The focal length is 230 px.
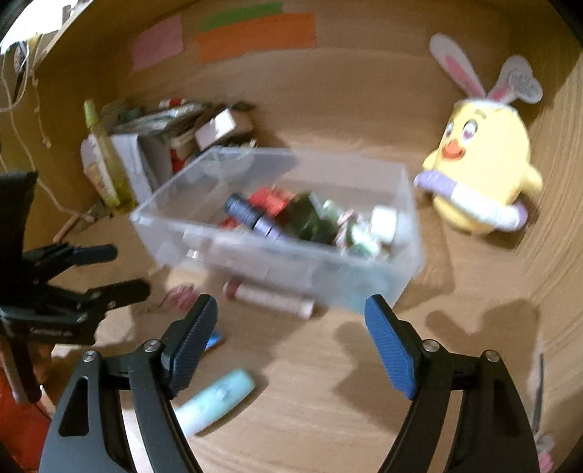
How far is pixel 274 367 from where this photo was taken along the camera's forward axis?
16.1 centimetres

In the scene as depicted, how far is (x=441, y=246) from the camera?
0.792 ft

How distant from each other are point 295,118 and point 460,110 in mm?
256

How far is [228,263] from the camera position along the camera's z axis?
196mm

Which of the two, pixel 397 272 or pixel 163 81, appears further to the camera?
pixel 163 81

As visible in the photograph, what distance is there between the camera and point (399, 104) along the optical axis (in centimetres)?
28.9

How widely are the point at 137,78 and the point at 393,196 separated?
1.804 ft

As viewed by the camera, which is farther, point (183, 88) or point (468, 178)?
point (183, 88)

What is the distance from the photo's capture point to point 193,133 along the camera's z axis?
1.095 ft

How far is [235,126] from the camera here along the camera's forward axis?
31.7cm

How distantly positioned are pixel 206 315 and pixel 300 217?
6.22 inches

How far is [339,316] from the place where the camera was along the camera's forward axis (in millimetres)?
192

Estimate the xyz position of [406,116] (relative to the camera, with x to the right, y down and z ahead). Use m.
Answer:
(0.179, -0.186, 0.297)

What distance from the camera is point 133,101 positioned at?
377mm

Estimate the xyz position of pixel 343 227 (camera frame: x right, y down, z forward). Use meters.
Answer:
(0.052, -0.009, 0.231)

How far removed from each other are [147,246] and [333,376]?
0.221 meters

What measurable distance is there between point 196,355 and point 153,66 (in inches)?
20.49

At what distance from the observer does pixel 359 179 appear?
27.0 cm

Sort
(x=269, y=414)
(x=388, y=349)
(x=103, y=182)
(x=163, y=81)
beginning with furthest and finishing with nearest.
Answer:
(x=163, y=81), (x=103, y=182), (x=269, y=414), (x=388, y=349)

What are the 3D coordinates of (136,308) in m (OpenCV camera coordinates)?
(-0.165, 0.077, 0.202)

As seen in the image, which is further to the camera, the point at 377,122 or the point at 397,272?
the point at 377,122

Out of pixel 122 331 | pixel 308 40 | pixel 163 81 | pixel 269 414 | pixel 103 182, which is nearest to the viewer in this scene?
pixel 269 414

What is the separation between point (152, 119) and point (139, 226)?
8.46 inches
